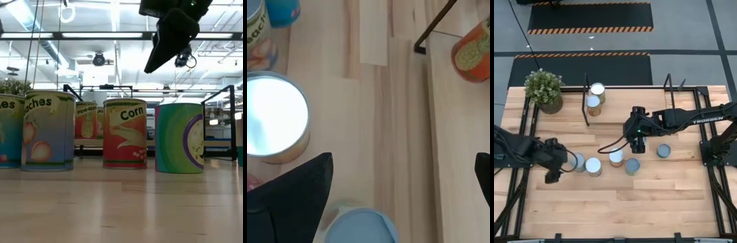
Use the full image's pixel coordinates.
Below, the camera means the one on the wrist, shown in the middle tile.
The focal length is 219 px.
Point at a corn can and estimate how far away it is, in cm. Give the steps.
Pixel: (261, 118)
Opposite edges: (261, 72), (261, 158)
Apparent size = 158 - 72 = 86 px
Actual size ≈ 6.7 cm
Distance = focal length × actual size / apparent size = 219 × 6.7 / 86 = 17.1 cm
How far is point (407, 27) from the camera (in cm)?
35.0
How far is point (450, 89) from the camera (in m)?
0.294
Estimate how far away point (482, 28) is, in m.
0.252
